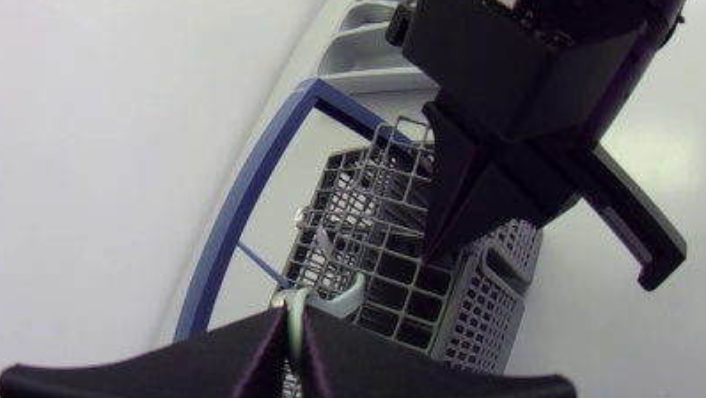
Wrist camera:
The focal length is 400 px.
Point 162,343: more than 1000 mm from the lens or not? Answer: Nope.
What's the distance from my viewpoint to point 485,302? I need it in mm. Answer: 216 mm.
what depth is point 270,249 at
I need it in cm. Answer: 53.5 cm.
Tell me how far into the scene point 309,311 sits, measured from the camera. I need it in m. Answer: 0.095 m.
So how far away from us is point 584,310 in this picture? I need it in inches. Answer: 9.8 in.
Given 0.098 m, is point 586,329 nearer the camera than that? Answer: Nope.
